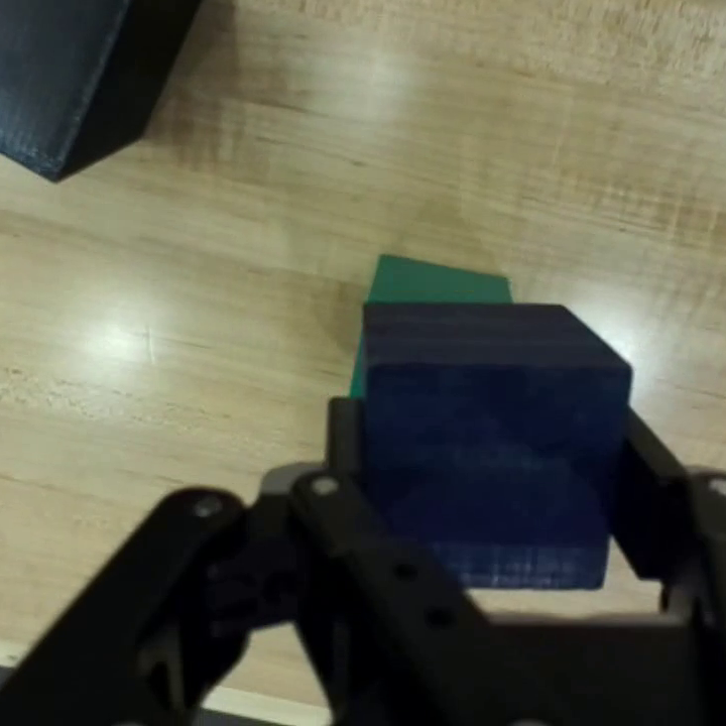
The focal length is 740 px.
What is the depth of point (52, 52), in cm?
16.8
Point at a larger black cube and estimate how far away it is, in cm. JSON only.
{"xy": [37, 72], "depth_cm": 17.0}
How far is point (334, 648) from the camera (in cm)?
10.6
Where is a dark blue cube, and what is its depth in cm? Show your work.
Pixel: (499, 384)
Opposite edges: (365, 446), (620, 446)
Apparent size = 620 − 365 = 255 px
Actual size ≈ 4.9 cm
Depth = focal length × actual size ÷ apparent size = 740 × 4.9 ÷ 255 = 14.2 cm
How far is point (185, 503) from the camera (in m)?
0.114
